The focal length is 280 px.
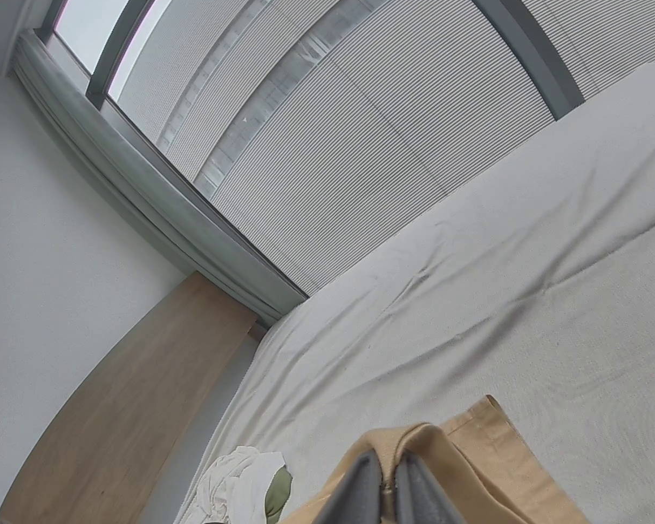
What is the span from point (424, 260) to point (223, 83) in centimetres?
110.7

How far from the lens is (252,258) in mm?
1285

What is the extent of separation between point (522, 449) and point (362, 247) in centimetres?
106.5

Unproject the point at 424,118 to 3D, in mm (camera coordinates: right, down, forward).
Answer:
(333, -535, 943)

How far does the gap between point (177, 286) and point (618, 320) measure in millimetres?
1456

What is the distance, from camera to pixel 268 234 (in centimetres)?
132.7

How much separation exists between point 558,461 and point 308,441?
0.403 meters

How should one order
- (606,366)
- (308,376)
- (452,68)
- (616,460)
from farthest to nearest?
(452,68), (308,376), (606,366), (616,460)

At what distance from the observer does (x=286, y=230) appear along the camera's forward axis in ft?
4.243

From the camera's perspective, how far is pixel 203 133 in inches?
47.80

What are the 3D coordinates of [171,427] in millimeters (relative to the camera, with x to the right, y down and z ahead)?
(-582, 555, 855)

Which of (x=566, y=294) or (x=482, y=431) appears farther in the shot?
(x=566, y=294)

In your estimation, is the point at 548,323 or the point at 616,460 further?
the point at 548,323

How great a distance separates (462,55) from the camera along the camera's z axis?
0.813 meters

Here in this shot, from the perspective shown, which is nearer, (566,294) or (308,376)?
(566,294)

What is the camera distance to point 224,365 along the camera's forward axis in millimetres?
1152

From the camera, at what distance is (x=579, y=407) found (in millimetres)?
152

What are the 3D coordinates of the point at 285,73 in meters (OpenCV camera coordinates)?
(-0.188, -0.731, 1.016)

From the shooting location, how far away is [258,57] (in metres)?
1.011

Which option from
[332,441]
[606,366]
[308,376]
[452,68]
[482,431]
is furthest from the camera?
[452,68]

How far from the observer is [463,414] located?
0.241m

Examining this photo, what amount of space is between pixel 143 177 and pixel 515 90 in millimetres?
1528

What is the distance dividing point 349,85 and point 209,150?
674mm
